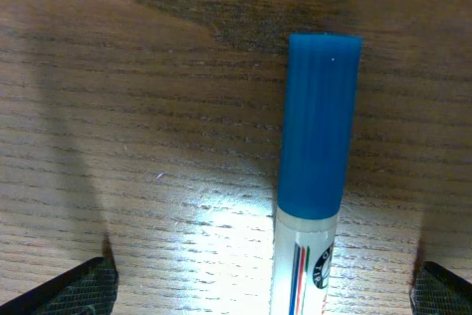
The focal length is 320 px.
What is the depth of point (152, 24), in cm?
7.0
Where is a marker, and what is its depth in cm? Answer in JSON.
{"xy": [323, 53], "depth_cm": 6.1}
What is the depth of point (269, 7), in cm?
6.9
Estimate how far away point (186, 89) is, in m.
0.07
